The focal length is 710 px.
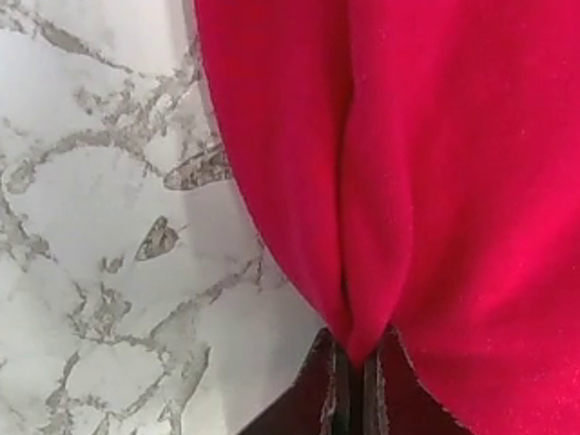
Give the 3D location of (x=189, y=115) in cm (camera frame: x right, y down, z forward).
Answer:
(-1.7, -1.7, 12.4)

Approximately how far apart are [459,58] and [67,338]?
0.09 m

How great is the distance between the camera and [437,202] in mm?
136

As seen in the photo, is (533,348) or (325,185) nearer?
(325,185)

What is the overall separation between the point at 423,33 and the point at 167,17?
44 millimetres

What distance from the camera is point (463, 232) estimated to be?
13.8 cm

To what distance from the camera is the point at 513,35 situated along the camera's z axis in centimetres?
13.1

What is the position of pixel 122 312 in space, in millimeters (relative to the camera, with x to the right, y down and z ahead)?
(-30, 17, 133)

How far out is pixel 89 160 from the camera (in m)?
0.12

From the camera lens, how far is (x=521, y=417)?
0.15 meters

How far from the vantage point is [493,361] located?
14.5 cm

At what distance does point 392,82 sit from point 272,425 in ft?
0.21

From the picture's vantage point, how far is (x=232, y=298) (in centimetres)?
13.9

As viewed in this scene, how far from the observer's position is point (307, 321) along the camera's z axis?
14.7 centimetres

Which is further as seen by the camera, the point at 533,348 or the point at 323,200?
the point at 533,348

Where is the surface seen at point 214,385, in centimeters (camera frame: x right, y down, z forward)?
(-1.5, 3.4, 14.5)

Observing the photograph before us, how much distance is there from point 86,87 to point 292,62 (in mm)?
33

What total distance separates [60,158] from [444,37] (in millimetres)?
70

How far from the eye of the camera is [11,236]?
0.12m

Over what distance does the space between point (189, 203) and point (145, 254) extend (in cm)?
1.2
